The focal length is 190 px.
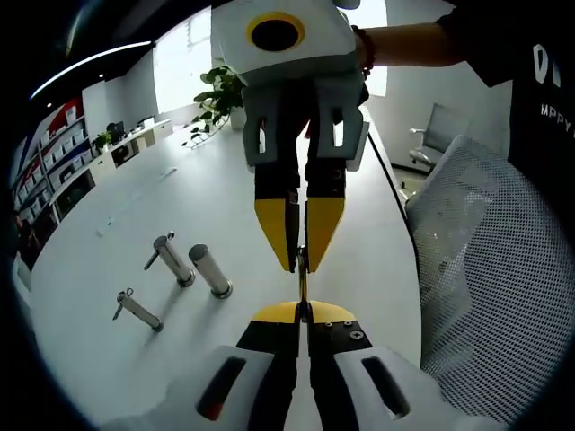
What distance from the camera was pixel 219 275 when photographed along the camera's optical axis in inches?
6.50

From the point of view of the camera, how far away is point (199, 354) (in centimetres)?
12.7

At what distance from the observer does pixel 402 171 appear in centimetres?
211.3

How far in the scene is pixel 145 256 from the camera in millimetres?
216

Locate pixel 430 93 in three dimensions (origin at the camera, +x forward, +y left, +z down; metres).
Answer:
(1.518, -1.604, -1.522)

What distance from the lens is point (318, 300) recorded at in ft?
0.583

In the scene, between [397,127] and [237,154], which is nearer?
[237,154]

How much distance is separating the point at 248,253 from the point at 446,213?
0.271 meters

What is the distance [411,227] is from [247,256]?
242 mm

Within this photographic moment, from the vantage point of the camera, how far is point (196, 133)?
60.3 cm

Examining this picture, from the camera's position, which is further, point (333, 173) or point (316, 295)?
point (316, 295)

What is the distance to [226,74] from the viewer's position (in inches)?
22.98

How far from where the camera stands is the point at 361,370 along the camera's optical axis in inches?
1.77

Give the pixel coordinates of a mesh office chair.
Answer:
(485, 260)

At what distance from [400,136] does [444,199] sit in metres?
2.345

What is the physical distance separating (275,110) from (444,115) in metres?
2.172

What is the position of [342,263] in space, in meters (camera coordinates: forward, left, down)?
(0.213, -0.051, 0.052)

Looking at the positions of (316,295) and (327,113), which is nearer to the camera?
(327,113)
